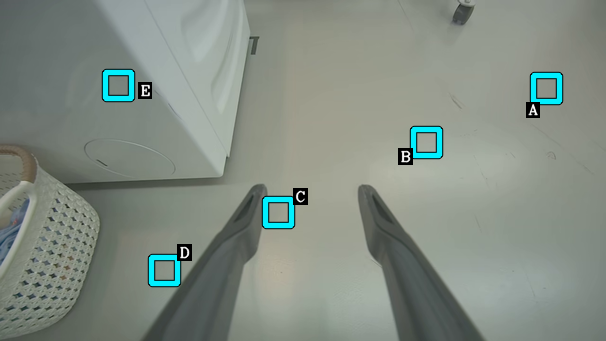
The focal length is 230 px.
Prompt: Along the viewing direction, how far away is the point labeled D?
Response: about 33.1cm

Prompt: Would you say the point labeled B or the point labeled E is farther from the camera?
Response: the point labeled B

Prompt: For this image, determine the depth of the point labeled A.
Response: about 49.3cm

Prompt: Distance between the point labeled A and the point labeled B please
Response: about 35.4cm

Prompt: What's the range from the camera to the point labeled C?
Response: about 37.2cm

